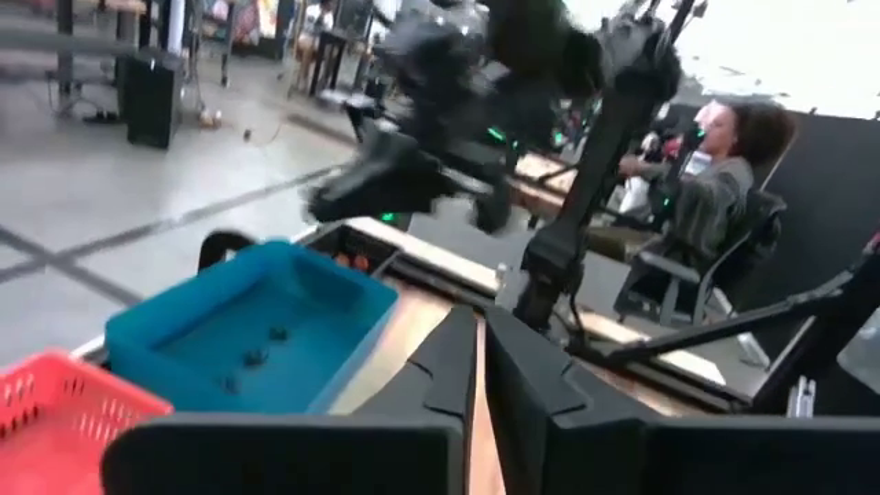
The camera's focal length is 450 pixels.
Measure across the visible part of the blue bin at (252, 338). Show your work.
Physical size ≈ 24.5 cm
Edge pixels: (108, 322), (381, 330)
Size in pixels = √((381 − 108)² + (330 − 322)²) = 273 px
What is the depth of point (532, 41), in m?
0.300
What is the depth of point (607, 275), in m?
1.598
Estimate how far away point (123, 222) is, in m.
2.164
